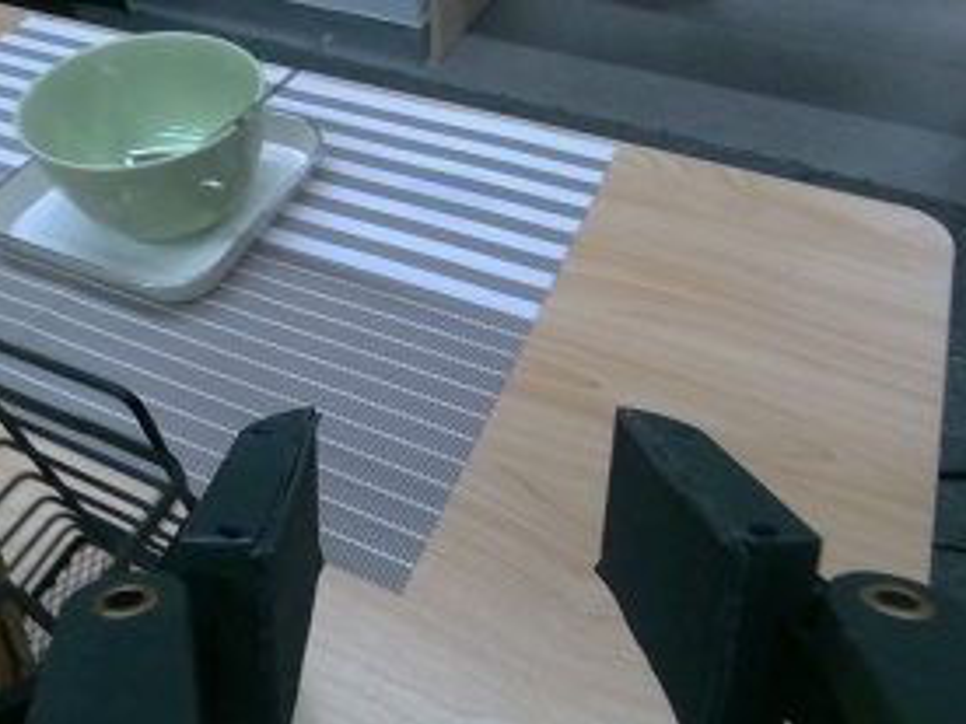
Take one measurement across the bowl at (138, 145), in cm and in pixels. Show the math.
True span ~ 11.6 cm
Edges: (19, 136), (260, 136)
Span in the image = 260 - 19 = 241 px
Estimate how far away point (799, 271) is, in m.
0.374
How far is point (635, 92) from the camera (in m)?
1.489
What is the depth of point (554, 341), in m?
0.354
